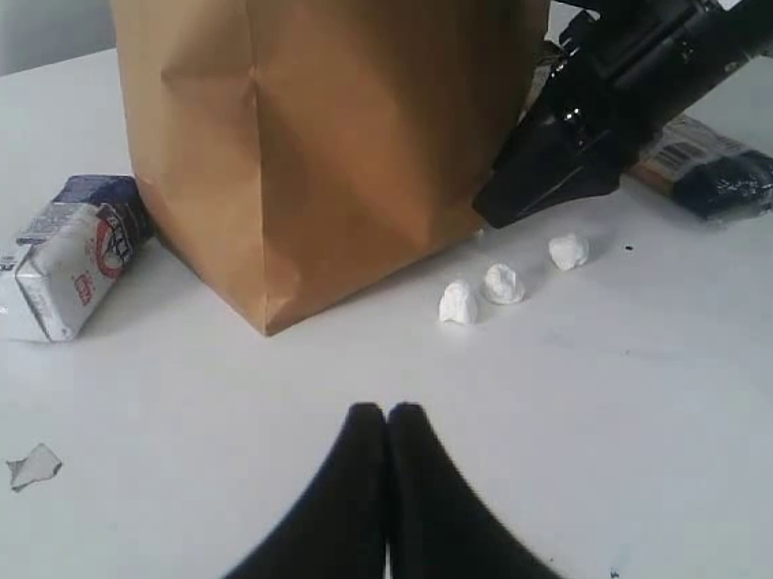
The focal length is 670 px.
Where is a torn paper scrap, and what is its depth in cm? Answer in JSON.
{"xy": [458, 307], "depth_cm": 38.3}
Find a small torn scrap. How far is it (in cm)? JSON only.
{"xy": [41, 466], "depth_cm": 30.3}
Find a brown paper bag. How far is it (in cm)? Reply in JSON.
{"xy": [319, 120], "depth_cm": 29.8}
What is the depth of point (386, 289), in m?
0.405
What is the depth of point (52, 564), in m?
0.265
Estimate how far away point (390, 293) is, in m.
0.401
